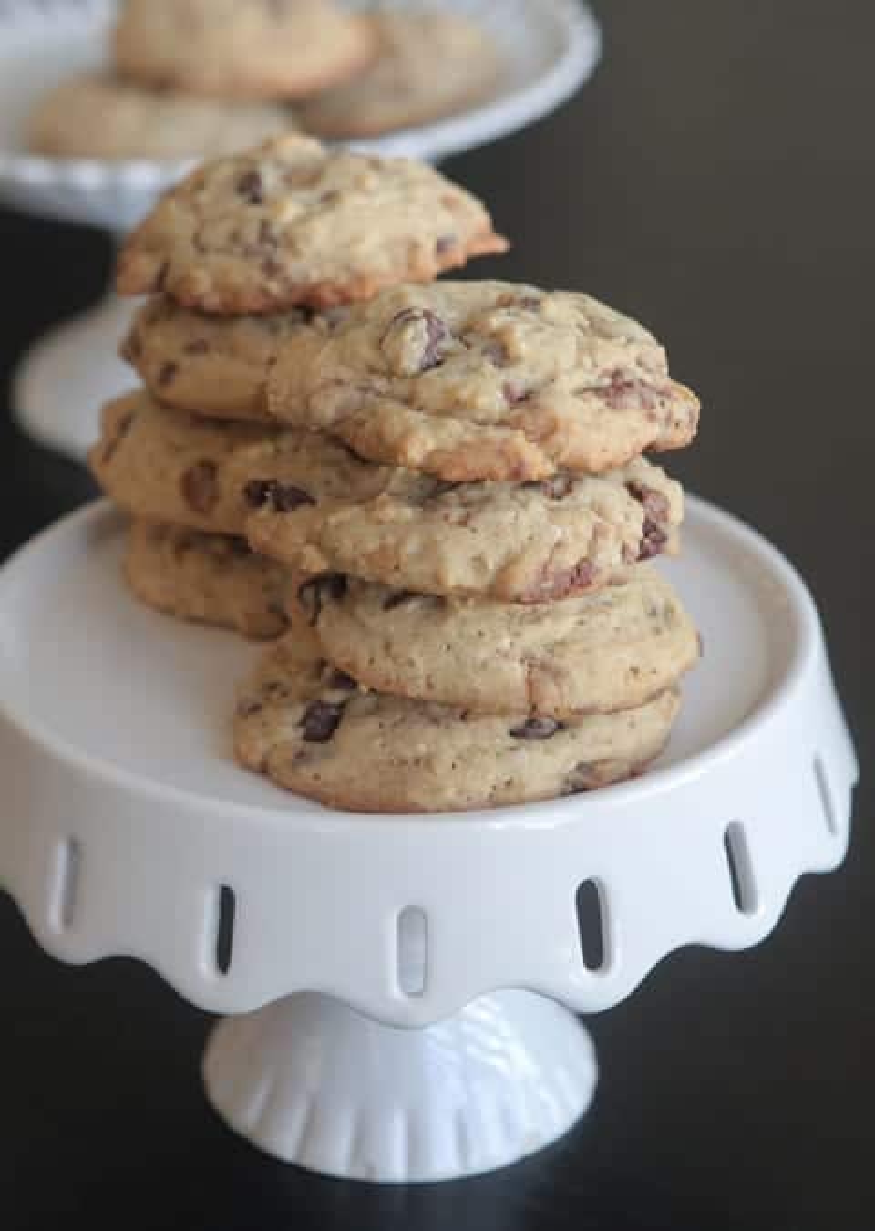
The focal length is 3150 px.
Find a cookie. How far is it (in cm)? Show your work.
Pixel: (425, 743)
Edges: (236, 728), (648, 761)
Size in the image = √((648 − 236)² + (761 − 728)²) = 413 px
Actual size ≈ 6.9 cm
Depth = focal length × actual size ÷ size in the image = 3150 × 6.9 ÷ 413 = 52.6 cm
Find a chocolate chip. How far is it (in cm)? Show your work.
Pixel: (651, 520)
Edges: (648, 487), (655, 555)
Size in the image = √((655 − 648)² + (555 − 487)²) = 68 px
Actual size ≈ 1.1 cm
Depth = focal length × actual size ÷ size in the image = 3150 × 1.1 ÷ 68 = 51.0 cm
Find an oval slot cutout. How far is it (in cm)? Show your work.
Pixel: (412, 951)
Edges: (412, 907), (412, 994)
Size in the image = 994 − 907 = 87 px
Actual size ≈ 1.5 cm
Depth = focal length × actual size ÷ size in the image = 3150 × 1.5 ÷ 87 = 54.3 cm
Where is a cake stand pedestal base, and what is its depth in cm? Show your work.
Pixel: (401, 1087)
Edges: (208, 1087), (595, 1084)
Size in the image = √((595 − 208)² + (1087 − 1084)²) = 387 px
Actual size ≈ 7.3 cm
Depth = focal length × actual size ÷ size in the image = 3150 × 7.3 ÷ 387 = 59.4 cm
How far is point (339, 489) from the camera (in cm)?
53.2
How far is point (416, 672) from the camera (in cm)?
51.9
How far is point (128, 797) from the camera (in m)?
0.514
